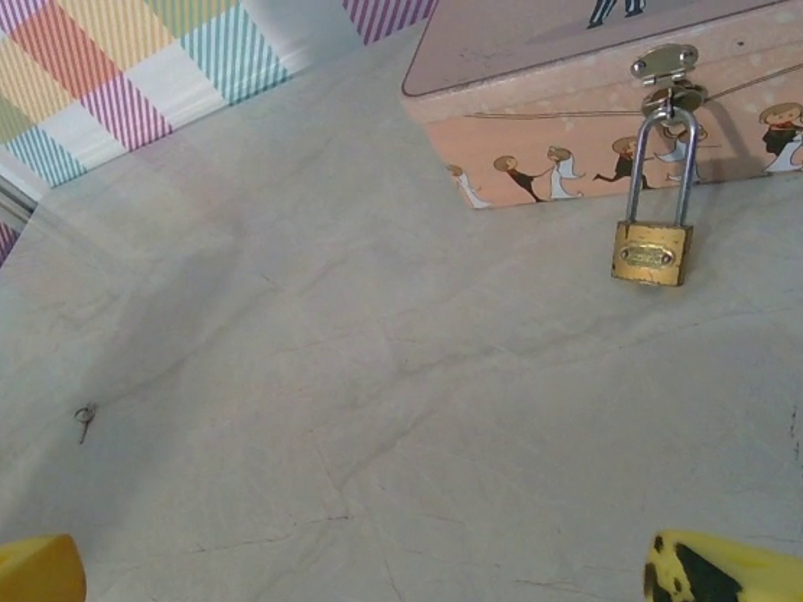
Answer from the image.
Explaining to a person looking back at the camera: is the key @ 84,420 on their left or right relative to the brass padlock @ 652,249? right
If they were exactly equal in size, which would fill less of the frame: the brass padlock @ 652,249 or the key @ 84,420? the key
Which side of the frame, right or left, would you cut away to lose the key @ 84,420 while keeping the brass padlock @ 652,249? left
